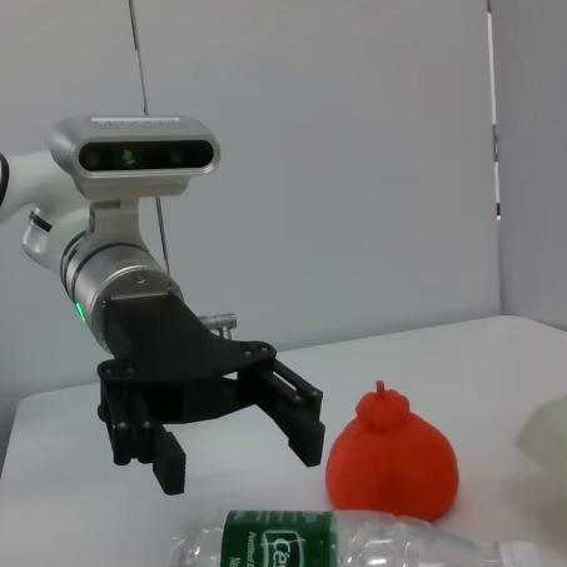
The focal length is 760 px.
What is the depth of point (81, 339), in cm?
84.8
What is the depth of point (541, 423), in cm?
49.4
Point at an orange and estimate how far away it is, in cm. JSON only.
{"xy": [394, 457], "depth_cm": 46.9}
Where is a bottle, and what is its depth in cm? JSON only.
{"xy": [356, 557], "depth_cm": 35.5}
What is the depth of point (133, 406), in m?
0.36
